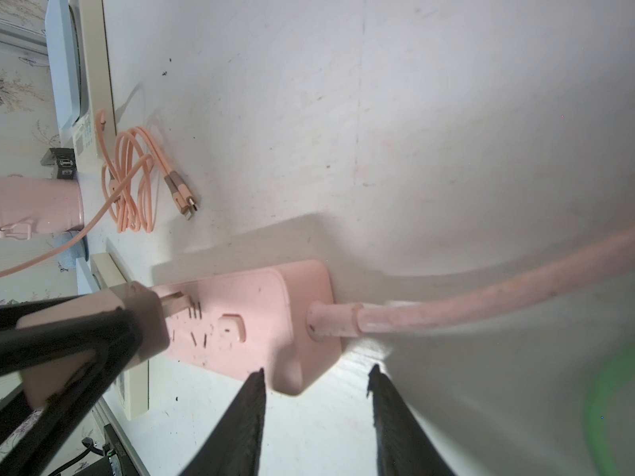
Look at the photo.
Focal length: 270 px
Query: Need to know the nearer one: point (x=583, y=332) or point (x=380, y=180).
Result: point (x=583, y=332)
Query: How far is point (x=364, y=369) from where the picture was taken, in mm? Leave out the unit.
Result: 108
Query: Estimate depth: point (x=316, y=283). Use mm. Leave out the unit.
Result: 102
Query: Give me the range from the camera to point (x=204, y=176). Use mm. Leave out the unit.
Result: 173
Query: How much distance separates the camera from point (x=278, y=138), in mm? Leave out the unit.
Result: 122
